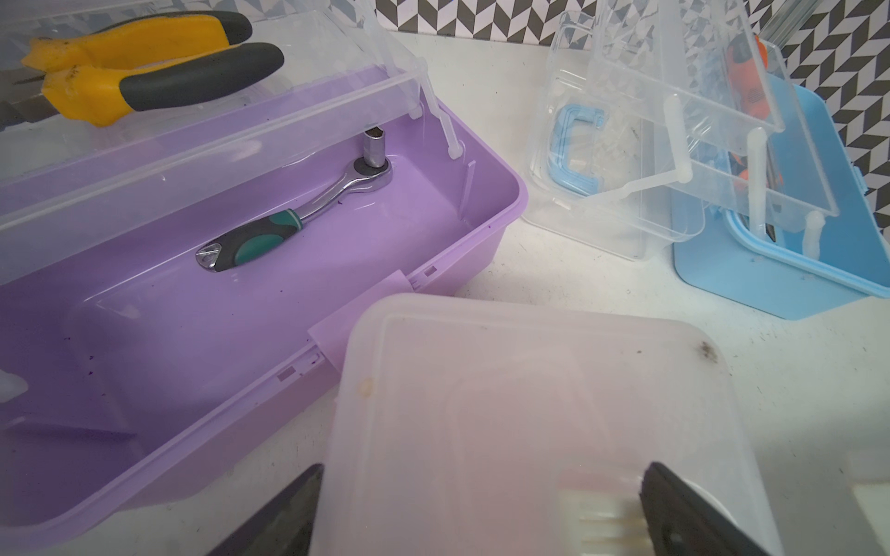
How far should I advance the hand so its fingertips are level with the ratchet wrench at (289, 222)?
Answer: 17 cm from the fingertips.
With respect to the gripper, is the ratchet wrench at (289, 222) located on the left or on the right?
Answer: Should be left.
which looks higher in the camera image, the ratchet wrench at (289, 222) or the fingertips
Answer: The ratchet wrench at (289, 222) is higher in the camera image.
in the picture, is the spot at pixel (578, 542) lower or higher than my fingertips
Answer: In the picture, the spot at pixel (578, 542) appears lower than the fingertips.
